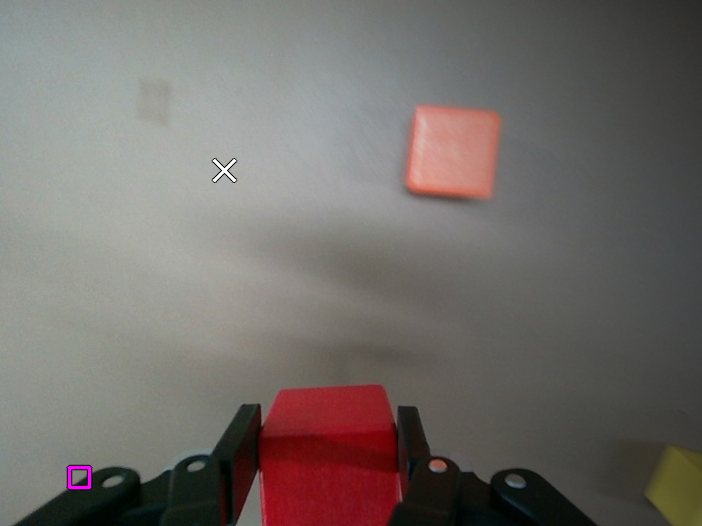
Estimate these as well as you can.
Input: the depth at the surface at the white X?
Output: 31.2 cm
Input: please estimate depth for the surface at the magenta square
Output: 37.0 cm
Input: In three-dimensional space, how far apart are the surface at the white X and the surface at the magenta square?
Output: 30.0 cm
